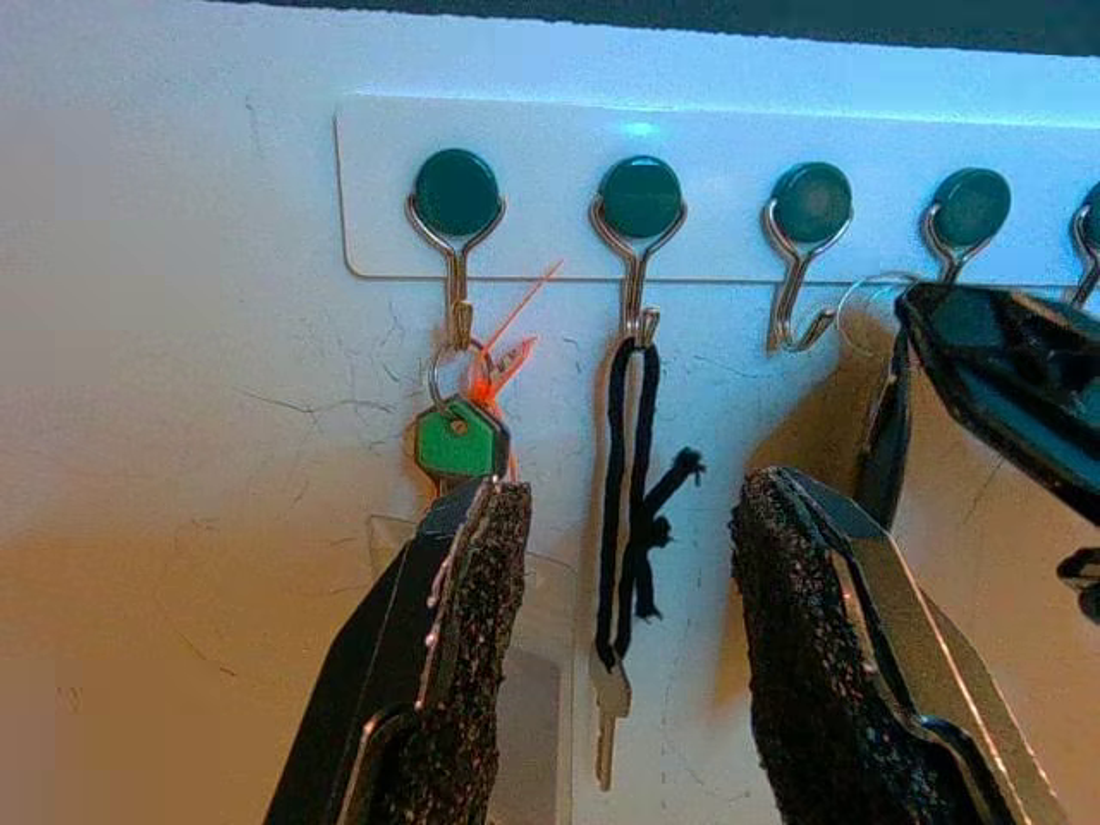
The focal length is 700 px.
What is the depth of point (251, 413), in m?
0.13
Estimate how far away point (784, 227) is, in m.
0.13
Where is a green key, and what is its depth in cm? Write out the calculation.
Position in the image: (464, 442)
Endpoints: (415, 454), (504, 428)
Span in pixels = sqrt((504 - 415)^2 + (454 - 428)^2) = 93 px
Physical span: about 1.8 cm
Distance from the camera = focal length * physical span / span in pixels = 700 * 1.8 / 93 = 13.5 cm
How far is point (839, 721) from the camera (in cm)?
6.9
